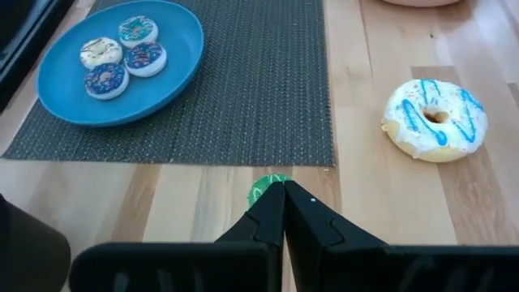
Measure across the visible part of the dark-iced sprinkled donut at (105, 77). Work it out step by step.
Real size ≈ 4.5 cm
Edge pixels: (87, 87), (124, 68)
Apparent size = √((124 − 87)² + (87 − 68)²) = 42 px
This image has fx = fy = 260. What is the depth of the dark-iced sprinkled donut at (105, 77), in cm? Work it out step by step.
Depth = focal length × real size / apparent size = 260 × 4.5 / 42 = 27.9 cm
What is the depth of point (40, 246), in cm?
19.5
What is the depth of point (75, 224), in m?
0.237
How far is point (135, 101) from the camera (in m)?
0.290
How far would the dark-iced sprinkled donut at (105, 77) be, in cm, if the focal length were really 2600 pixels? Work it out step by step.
Depth = focal length × real size / apparent size = 2600 × 4.5 / 42 = 278.6 cm
